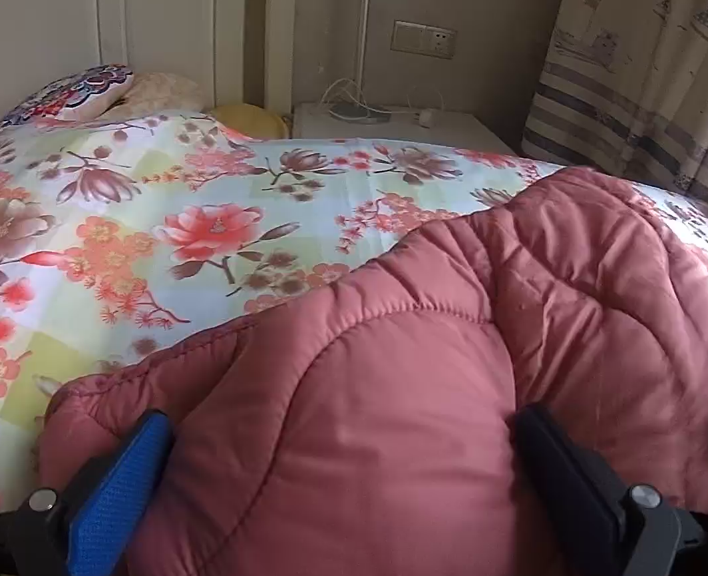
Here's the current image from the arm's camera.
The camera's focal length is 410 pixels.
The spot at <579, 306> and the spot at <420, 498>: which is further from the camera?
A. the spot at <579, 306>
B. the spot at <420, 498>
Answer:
A
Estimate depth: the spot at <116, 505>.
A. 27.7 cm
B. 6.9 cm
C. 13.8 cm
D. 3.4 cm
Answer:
B
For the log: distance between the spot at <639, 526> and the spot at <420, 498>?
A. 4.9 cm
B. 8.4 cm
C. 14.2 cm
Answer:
A
